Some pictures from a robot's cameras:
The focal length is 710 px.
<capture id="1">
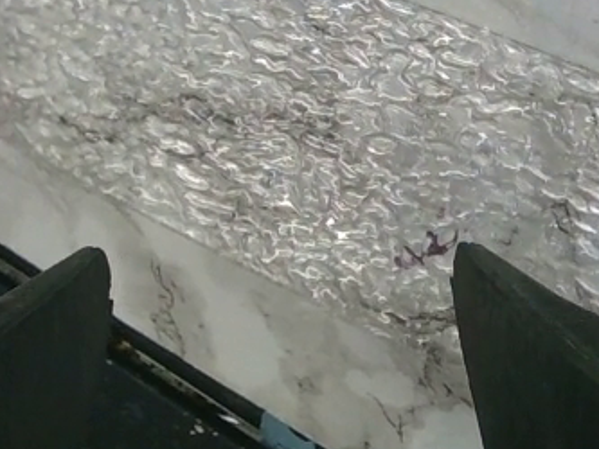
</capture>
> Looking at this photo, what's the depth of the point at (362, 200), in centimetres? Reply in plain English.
It's roughly 26.5 centimetres from the lens.
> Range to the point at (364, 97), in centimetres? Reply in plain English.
Depth: 25.9 centimetres.
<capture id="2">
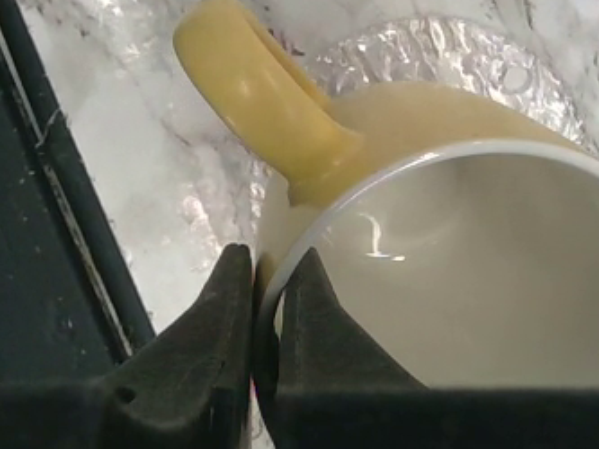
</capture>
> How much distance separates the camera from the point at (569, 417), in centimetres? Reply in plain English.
About 3.3 centimetres from the camera.
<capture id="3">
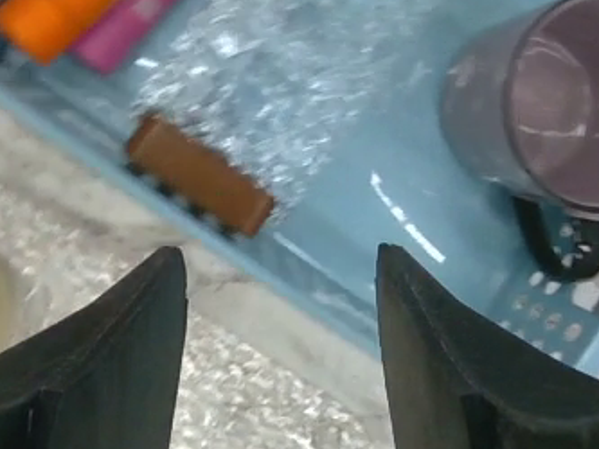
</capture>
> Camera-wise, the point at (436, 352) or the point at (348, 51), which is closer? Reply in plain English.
The point at (436, 352) is nearer the lens.
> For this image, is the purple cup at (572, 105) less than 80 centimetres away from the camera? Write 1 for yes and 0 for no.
1
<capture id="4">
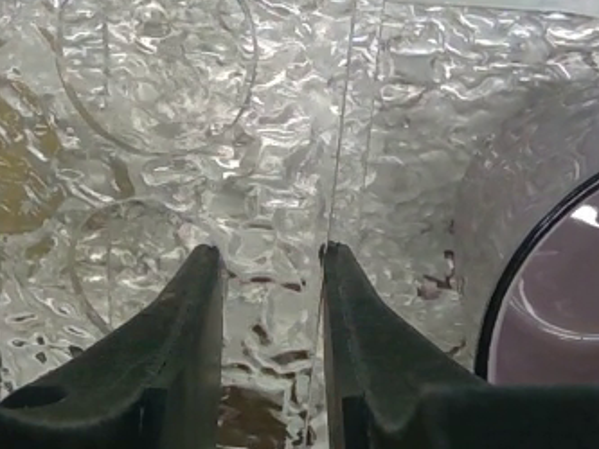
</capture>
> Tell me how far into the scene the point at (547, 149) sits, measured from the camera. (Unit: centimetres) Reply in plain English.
That's 14.3 centimetres.
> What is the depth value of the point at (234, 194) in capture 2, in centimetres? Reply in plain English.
About 24.2 centimetres.
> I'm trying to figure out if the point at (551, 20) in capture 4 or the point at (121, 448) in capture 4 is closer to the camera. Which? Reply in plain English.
The point at (121, 448) in capture 4, it seems.
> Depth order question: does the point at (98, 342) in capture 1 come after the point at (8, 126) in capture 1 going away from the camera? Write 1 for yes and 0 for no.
0
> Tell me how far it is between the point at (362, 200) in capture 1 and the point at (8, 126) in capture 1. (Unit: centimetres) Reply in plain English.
16.7 centimetres
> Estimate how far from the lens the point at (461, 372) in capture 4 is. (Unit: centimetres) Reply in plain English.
8.4 centimetres, roughly.
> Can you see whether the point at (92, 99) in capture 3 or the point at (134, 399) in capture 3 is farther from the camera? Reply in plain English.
The point at (92, 99) in capture 3 is farther.
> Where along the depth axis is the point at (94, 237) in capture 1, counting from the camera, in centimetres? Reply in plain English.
Around 30.7 centimetres.
